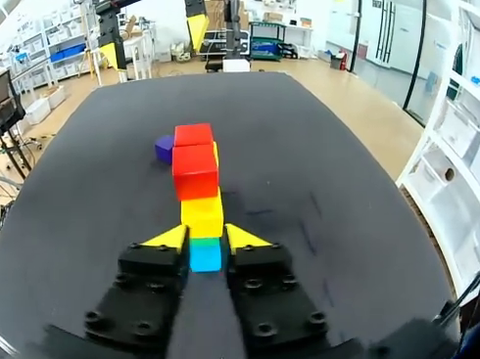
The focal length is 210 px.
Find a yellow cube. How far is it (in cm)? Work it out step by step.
Pixel: (202, 214)
Edge pixels: (181, 215), (223, 212)
Size in pixels = √((223 - 181)² + (215 - 212)²) = 42 px
Actual size ≈ 3.0 cm
Distance from the camera = focal length × actual size / size in pixels = 210 × 3.0 / 42 = 15.0 cm
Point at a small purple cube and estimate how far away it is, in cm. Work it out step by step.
Pixel: (165, 144)
Edge pixels: (164, 136), (164, 162)
Size in pixels = 162 - 136 = 26 px
Actual size ≈ 4.1 cm
Distance from the camera = focal length × actual size / size in pixels = 210 × 4.1 / 26 = 33.1 cm
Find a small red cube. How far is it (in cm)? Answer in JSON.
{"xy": [195, 168], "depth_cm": 13.7}
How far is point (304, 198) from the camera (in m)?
0.257
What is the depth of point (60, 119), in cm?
207.1
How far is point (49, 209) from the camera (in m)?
0.234
